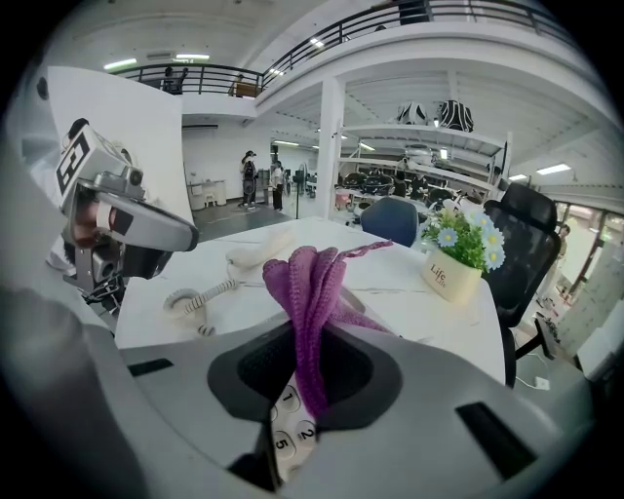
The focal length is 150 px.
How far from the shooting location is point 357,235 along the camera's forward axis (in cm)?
49.7

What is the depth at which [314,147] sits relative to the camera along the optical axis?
185.91 inches

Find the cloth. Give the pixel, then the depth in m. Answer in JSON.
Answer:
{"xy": [310, 278], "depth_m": 0.101}

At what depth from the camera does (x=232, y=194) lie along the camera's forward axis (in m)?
4.145

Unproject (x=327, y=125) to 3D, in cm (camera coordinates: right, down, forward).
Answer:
(22.4, -167.2, 166.3)

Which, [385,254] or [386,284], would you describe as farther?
[385,254]

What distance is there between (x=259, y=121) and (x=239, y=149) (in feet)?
3.411

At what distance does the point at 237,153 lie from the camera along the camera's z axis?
369.0 cm

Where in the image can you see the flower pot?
[450, 276]

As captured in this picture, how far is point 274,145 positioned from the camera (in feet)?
13.646

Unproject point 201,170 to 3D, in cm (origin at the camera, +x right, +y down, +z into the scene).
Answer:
(-309.0, -218.9, 330.6)

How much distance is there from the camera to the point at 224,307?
20.1cm

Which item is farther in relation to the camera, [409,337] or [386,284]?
[386,284]

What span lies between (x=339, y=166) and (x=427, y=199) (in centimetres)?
126.6

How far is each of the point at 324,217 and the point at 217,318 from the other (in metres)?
2.200

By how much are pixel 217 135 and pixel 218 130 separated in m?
0.173

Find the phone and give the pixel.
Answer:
(284, 430)

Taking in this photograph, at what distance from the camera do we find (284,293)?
0.354 ft

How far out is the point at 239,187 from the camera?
4.169 meters

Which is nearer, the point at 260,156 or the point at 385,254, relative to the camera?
the point at 385,254
